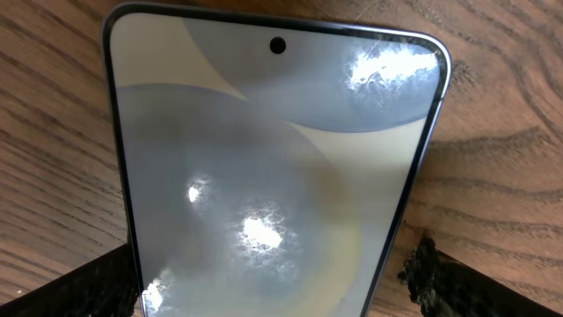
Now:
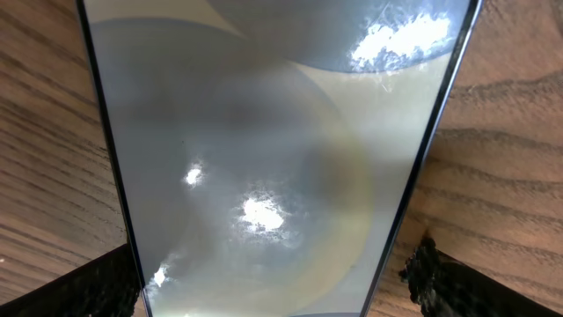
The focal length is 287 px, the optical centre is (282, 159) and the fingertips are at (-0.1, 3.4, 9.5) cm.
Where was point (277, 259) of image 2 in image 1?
[273, 282]
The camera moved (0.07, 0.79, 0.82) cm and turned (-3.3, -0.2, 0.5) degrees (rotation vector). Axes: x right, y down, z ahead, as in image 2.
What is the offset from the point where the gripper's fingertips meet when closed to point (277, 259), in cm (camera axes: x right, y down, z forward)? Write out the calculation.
Same point in image 1: (273, 282)
Lens distortion: too large to triangulate
Estimated depth ≈ 9.4 cm
Right of the camera = (x − centre x) × depth ÷ focal length = (277 − 282) × 9.4 ÷ 287 = -0.2 cm
Down from the camera = (y − centre y) × depth ÷ focal length = (259 − 159) × 9.4 ÷ 287 = 3.3 cm
Offset = (right, down, depth) − fingertips = (-0.2, 3.3, 9.4) − (-0.1, 3.4, 9.5) = (-0.1, -0.1, -0.1) cm
Is that point where the fingertips would close? yes
